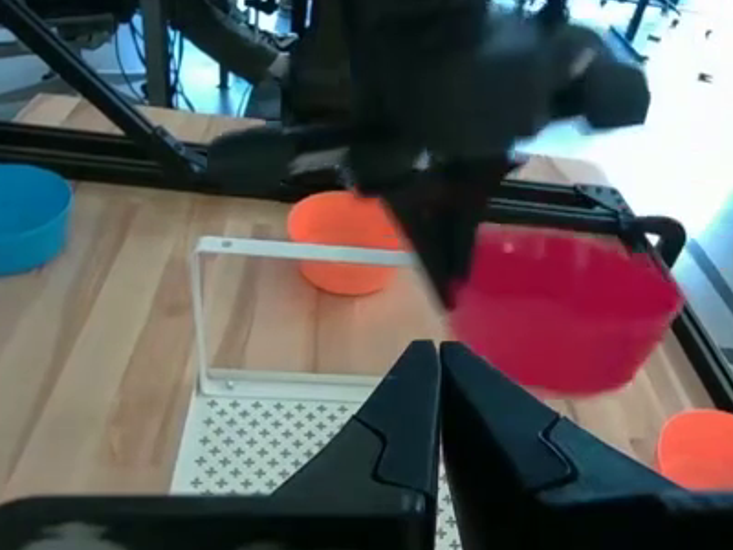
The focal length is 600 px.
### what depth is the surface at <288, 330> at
51 centimeters.

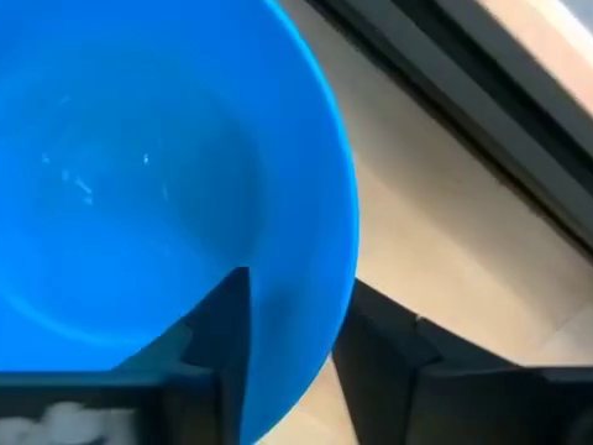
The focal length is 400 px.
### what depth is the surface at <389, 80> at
12 centimeters.

